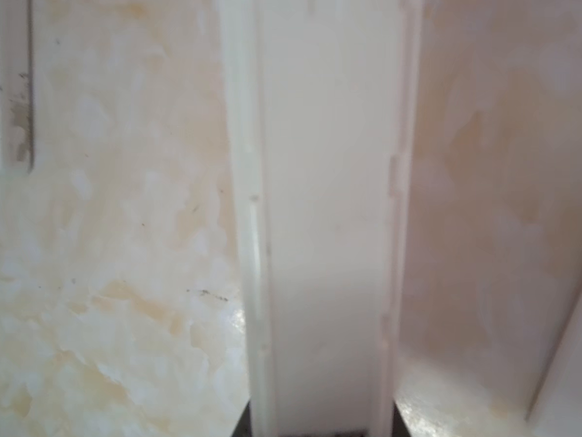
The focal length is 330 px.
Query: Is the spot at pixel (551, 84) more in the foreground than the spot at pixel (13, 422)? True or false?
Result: true
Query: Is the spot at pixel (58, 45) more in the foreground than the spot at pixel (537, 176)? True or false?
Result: false
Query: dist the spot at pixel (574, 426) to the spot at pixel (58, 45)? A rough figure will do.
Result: approximately 0.28 metres
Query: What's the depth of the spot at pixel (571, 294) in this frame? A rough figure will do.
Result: approximately 0.10 metres
